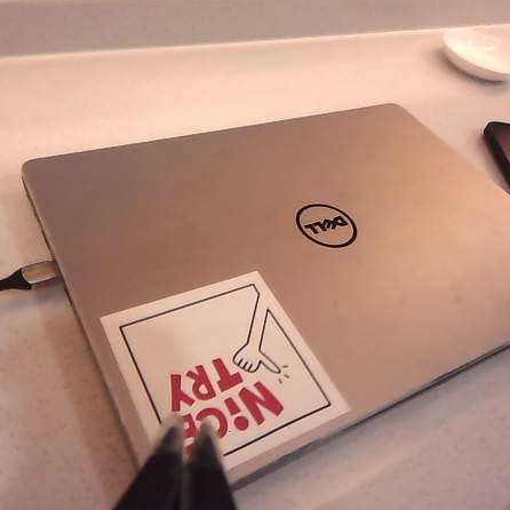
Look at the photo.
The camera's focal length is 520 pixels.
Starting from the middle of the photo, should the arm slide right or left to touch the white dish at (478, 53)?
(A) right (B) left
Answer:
(A) right
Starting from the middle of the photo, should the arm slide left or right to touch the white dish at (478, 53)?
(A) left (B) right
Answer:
(B) right
